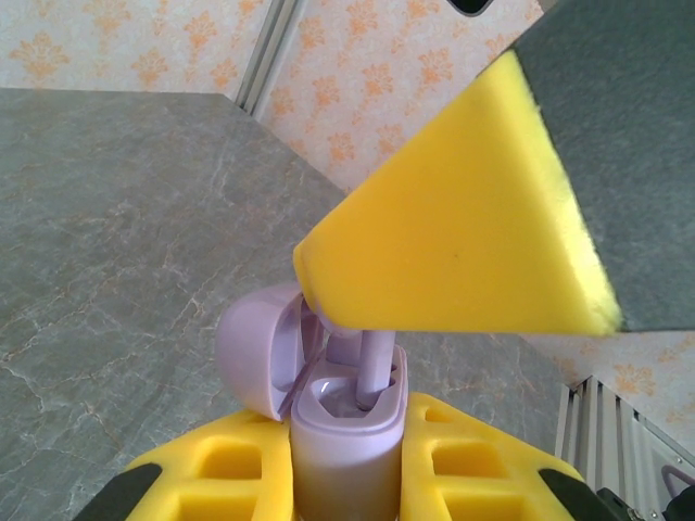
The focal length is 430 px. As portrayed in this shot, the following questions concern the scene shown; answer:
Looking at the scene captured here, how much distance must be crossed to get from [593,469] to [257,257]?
0.440 metres

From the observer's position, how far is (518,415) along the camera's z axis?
0.478m

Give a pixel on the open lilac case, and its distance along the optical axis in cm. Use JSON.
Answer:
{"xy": [339, 440], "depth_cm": 6.6}

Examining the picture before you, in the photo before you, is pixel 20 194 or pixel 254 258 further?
pixel 254 258

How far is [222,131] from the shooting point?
25.10 inches

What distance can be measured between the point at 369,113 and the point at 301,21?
0.640ft

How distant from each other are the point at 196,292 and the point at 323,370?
1.061ft

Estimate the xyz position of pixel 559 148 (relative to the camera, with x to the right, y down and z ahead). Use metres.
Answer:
(0.023, -0.012, 0.045)

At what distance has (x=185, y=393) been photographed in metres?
0.308

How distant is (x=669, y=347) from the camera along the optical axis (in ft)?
1.873

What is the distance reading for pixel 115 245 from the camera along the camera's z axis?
37.8 cm

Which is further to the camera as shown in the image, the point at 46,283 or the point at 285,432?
the point at 46,283

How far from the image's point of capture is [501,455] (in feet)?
0.210

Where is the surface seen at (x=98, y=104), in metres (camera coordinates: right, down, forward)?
(-0.306, -0.196, 0.530)

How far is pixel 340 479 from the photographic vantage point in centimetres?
6.8

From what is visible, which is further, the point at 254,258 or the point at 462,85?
the point at 462,85

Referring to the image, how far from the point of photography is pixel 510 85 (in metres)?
0.046
